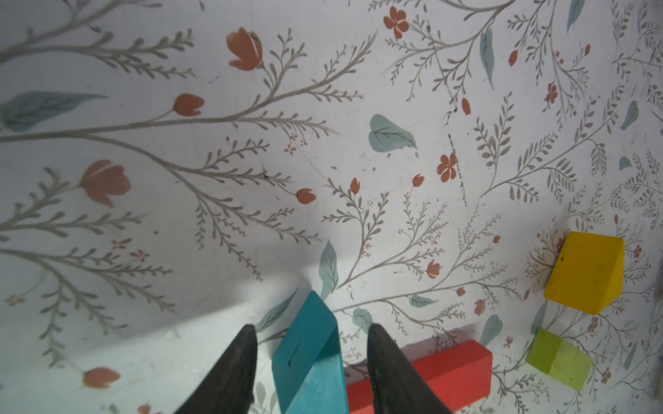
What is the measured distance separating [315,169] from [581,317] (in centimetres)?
28.5

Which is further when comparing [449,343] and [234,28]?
[449,343]

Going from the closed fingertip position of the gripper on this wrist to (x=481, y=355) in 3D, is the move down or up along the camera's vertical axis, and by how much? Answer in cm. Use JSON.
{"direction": "down", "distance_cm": 4.1}

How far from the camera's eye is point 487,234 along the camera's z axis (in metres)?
0.159

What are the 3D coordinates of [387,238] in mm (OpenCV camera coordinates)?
(41, 18, 132)

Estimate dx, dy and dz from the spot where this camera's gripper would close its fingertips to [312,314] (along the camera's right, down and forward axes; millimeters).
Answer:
(-2, -3, 13)

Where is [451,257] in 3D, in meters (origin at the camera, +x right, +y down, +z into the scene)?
(0.088, 0.032, 0.150)

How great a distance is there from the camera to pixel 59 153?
3.23 inches

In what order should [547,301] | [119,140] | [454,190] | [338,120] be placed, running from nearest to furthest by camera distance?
[119,140] → [338,120] → [454,190] → [547,301]

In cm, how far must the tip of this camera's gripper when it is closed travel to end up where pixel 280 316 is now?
2.7

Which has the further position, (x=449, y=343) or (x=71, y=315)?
(x=449, y=343)

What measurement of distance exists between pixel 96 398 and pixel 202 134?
0.361ft

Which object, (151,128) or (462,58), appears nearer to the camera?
(151,128)

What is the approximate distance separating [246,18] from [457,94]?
4.71 inches

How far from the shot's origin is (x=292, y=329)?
11.5cm

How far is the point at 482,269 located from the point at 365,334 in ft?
0.313

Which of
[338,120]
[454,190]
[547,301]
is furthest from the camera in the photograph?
[547,301]

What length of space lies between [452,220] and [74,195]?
7.31 inches

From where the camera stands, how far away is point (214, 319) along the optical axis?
0.106 metres

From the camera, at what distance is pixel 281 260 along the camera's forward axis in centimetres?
11.3

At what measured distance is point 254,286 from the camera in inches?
4.33

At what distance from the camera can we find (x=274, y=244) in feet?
0.364

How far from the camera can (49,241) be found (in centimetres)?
8.4

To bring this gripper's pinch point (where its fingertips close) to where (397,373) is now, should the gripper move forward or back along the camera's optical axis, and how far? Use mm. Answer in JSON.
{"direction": "back", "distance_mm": 28}

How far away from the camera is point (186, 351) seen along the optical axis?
0.103 metres

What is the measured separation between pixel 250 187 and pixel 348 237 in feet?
0.181

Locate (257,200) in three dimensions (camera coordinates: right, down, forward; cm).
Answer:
(-2.7, -0.2, 10.6)
